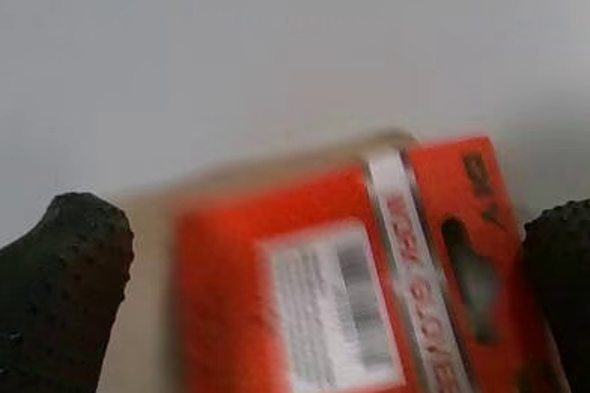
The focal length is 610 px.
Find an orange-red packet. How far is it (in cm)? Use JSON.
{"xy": [364, 333], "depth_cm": 10.4}
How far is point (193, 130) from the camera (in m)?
0.14
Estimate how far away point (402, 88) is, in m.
0.13
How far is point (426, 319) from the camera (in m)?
0.10
